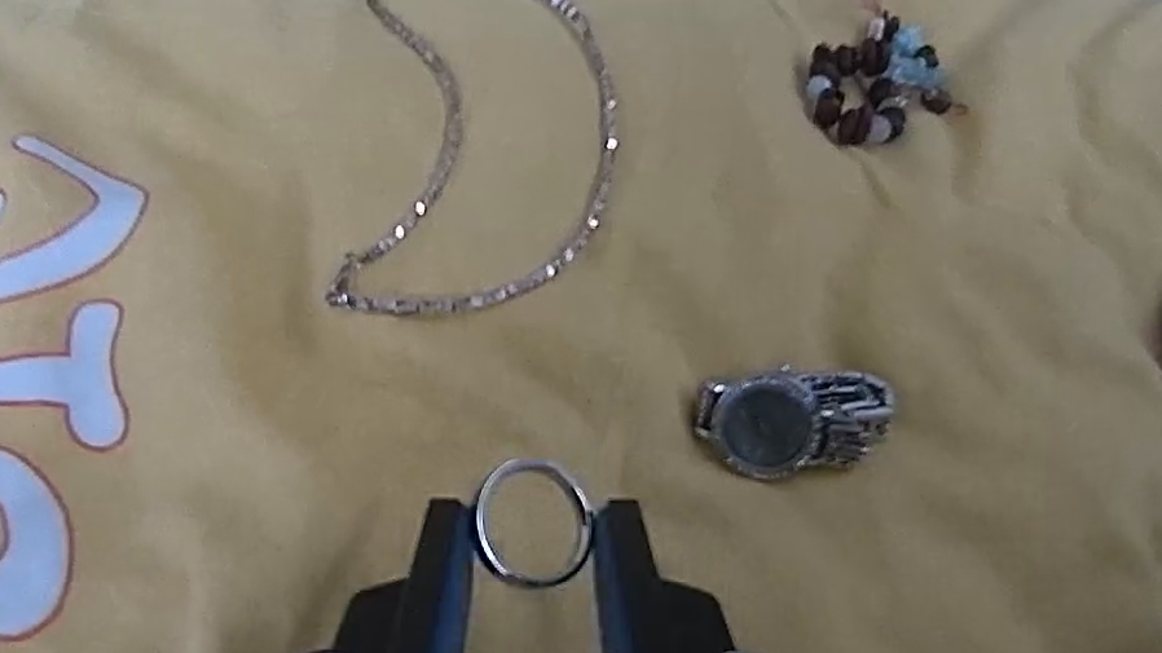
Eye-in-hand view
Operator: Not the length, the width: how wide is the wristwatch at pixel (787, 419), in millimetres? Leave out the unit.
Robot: 21
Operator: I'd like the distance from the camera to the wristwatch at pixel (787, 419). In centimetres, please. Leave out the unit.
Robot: 15.9
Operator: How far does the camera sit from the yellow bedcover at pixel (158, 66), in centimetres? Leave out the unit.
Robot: 22.7
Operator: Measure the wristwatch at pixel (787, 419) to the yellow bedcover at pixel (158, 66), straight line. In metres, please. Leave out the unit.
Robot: 0.212
